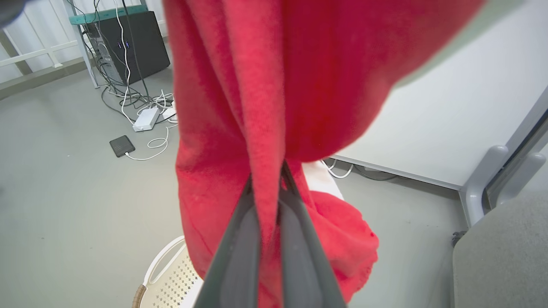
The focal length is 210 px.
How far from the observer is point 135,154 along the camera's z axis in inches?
37.59

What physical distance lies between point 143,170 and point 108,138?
409 millimetres

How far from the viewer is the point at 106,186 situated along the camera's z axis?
2.641 ft

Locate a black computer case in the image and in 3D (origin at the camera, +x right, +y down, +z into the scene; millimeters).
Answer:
(132,42), at (-1068, -849, 1562)

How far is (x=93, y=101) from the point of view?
57.92 inches

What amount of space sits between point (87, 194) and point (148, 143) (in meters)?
0.330

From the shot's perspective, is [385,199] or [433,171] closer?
[433,171]

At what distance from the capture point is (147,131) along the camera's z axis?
1.102 meters

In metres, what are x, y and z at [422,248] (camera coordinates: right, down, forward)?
(0.412, 0.261, 0.550)

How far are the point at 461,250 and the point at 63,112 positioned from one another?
2118 millimetres

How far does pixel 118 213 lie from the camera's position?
2.310ft

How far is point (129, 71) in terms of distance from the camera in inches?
61.78

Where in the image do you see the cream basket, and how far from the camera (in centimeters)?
(171, 278), 43.4 centimeters

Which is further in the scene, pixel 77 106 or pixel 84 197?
pixel 77 106

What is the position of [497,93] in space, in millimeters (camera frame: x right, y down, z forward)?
(507, -134, 436)

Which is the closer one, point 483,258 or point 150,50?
point 483,258

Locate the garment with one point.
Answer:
(274, 85)

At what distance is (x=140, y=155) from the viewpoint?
3.106 feet

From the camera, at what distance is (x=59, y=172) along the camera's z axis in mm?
895

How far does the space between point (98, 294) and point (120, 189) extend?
381mm
